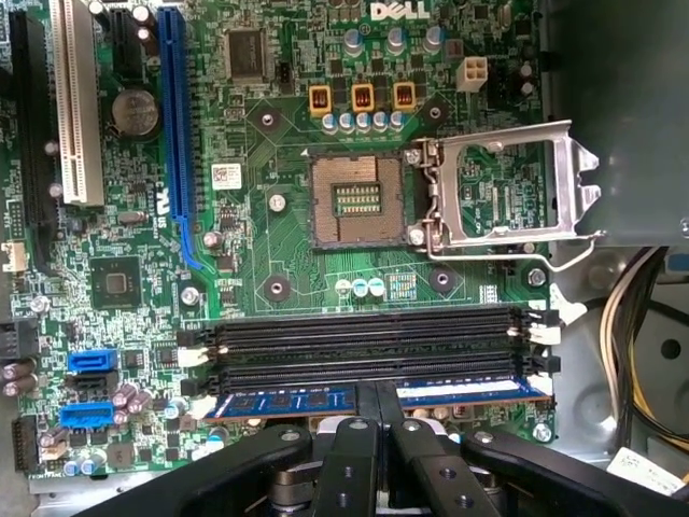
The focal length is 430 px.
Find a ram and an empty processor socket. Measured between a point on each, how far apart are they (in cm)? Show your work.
Ram: at (280, 403), depth ≈ 17.4 cm
Empty processor socket: at (357, 199), depth ≈ 19.0 cm
Offset in the image plane ≈ 9.2 cm
Depth offset = 19.0 - 17.4 = 1.6 cm
Straight-line distance = sqrt(offset in the image plane^2 + depth offset^2) = sqrt(9.2^2 + 1.6^2) = 9.3 cm
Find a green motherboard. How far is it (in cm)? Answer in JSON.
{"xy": [268, 248], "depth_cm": 19.0}
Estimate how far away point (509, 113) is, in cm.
19.1
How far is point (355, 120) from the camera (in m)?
0.187
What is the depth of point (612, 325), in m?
0.196
